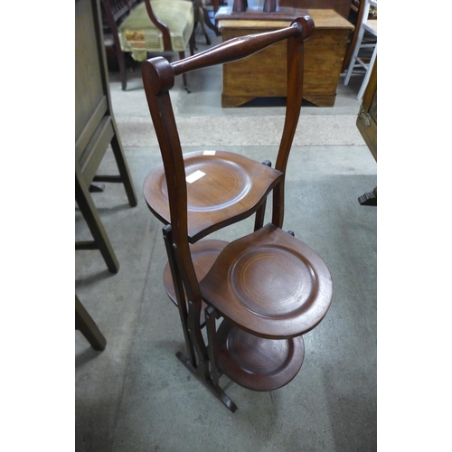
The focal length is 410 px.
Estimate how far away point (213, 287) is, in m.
0.759
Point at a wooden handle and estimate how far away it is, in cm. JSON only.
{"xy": [243, 51], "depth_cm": 58.2}
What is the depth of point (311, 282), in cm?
77.2
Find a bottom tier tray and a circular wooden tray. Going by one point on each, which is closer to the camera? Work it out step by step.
Bottom tier tray: at (258, 358), depth ≈ 97.6 cm
Circular wooden tray: at (213, 189), depth ≈ 79.7 cm
Depths: 79.7 < 97.6
Answer: circular wooden tray
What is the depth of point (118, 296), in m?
1.203
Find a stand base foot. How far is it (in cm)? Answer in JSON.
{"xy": [208, 384], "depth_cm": 97.6}
